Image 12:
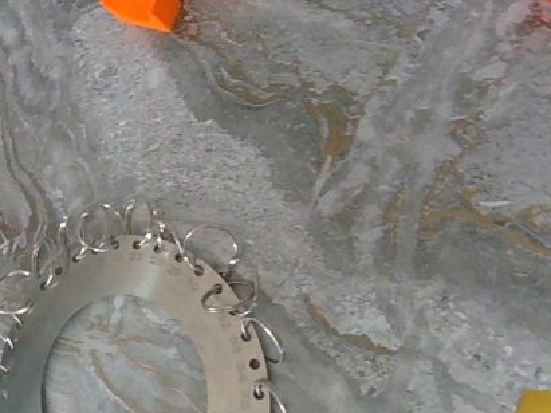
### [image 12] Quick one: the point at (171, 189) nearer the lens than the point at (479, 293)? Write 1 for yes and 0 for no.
0

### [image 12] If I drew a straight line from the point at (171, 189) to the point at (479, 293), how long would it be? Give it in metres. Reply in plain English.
Close to 0.134 meters.

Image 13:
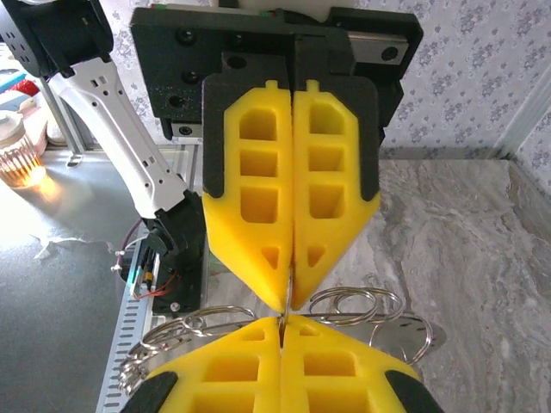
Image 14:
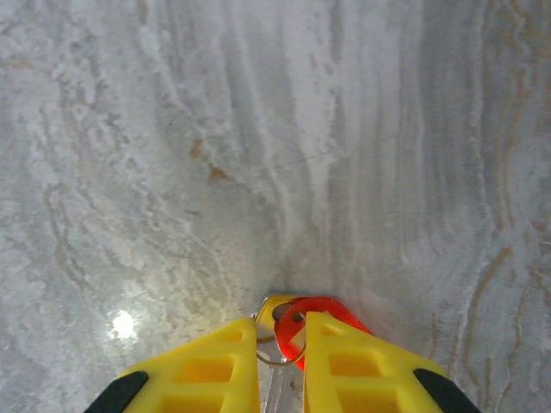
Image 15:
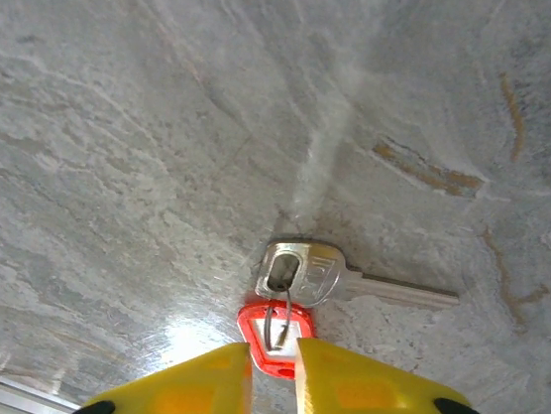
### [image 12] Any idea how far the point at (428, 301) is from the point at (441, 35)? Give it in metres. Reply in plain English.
Roughly 0.102 meters in a straight line.

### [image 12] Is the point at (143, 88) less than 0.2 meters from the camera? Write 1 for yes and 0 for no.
0

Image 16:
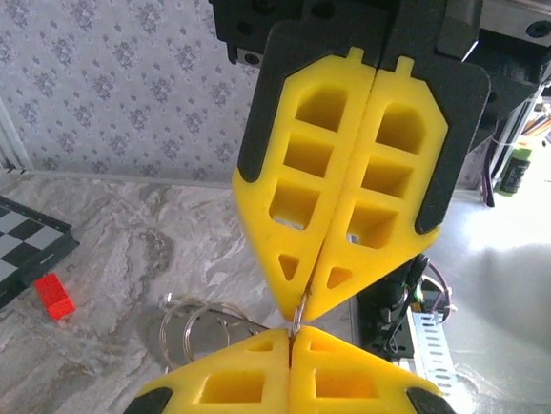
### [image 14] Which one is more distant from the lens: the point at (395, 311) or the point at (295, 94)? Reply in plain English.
Looks like the point at (395, 311).

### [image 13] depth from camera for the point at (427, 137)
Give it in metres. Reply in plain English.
I'd estimate 0.823 meters.

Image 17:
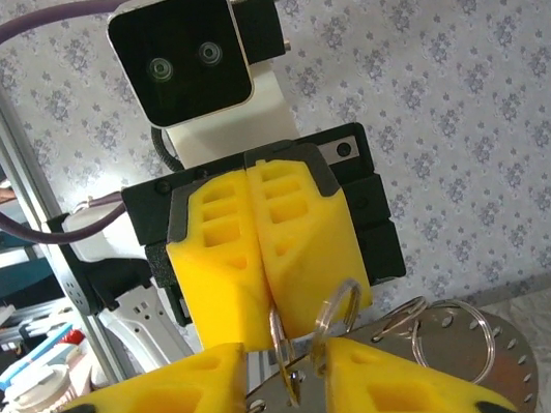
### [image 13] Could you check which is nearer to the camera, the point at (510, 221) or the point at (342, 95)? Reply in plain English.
I'd say the point at (342, 95).

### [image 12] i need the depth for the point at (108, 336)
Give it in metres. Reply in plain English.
Maybe 0.233 meters.

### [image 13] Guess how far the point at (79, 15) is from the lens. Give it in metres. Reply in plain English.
0.347 meters.

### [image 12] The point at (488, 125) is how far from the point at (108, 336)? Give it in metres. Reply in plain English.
My estimate is 0.182 meters.

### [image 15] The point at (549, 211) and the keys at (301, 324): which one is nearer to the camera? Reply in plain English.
That's the point at (549, 211).

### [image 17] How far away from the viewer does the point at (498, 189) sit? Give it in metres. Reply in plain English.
About 0.765 meters.

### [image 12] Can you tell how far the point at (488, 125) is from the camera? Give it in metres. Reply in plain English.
I'd estimate 0.195 meters.

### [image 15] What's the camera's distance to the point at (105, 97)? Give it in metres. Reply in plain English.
Around 0.070 meters.

